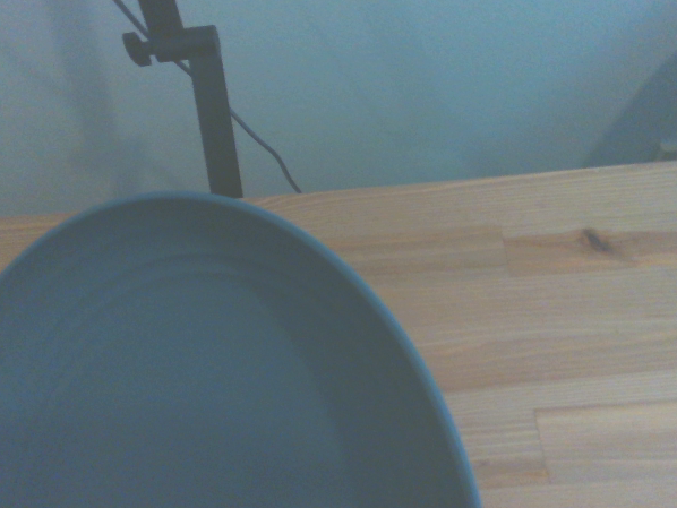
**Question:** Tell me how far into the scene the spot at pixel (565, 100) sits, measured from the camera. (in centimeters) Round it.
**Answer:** 88 cm

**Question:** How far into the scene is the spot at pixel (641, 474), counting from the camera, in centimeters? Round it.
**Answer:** 41 cm

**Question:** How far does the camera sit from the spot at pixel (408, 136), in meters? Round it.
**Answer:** 0.93 m

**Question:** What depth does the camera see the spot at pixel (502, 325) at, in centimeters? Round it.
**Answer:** 46 cm

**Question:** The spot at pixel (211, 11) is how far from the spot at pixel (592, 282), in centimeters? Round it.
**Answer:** 48 cm

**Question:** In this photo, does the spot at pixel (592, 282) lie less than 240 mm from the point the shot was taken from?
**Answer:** No

